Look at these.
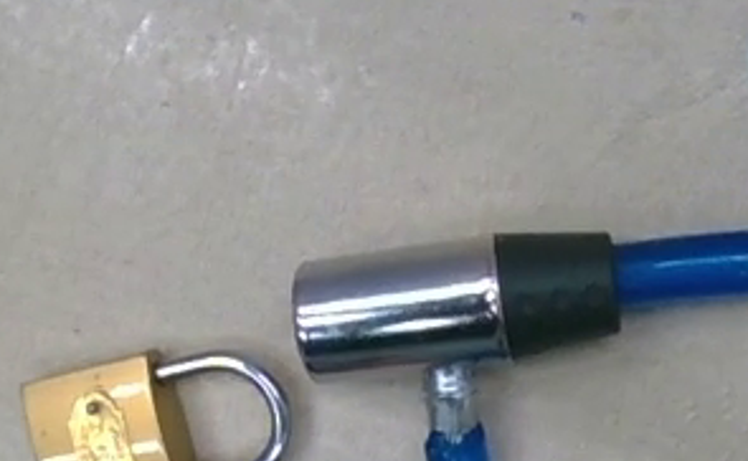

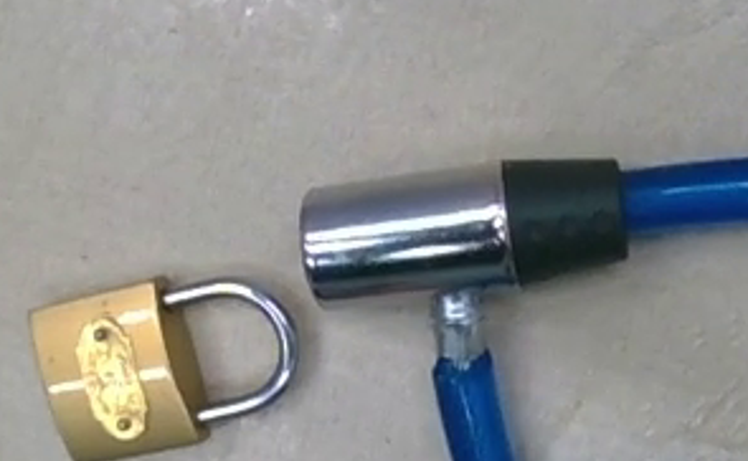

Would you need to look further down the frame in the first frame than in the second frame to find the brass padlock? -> Yes
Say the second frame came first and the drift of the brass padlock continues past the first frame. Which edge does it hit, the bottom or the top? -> The bottom
